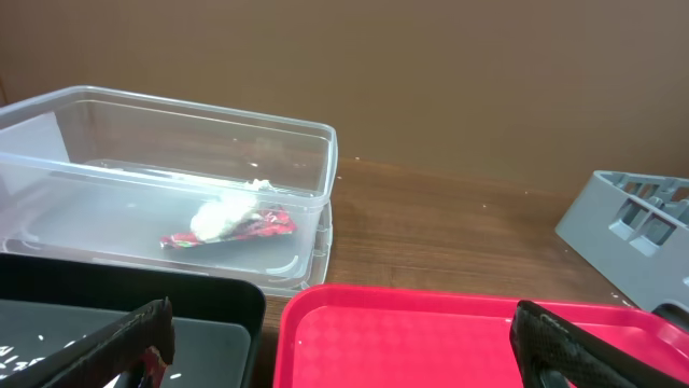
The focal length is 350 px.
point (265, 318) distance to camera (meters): 0.30
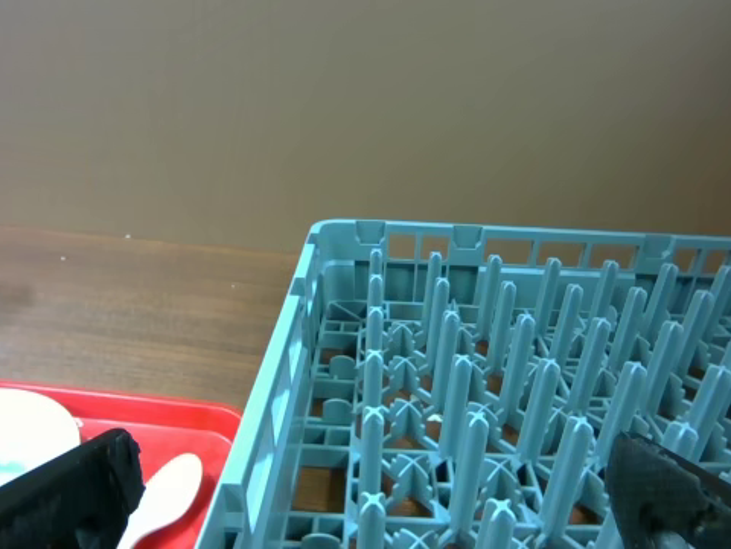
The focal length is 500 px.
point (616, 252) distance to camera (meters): 0.51
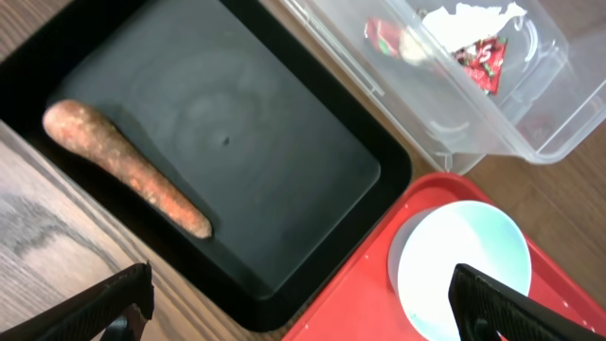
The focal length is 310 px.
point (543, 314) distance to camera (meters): 0.06
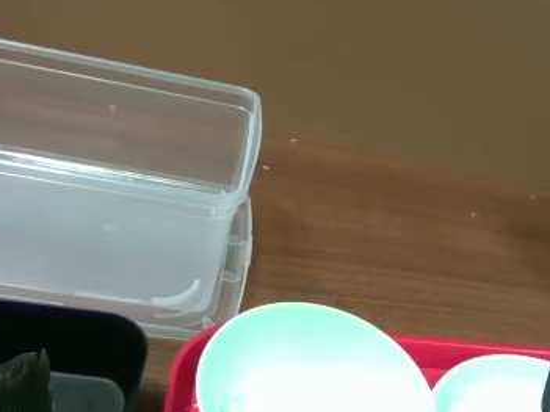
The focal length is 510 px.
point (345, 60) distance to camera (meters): 0.57
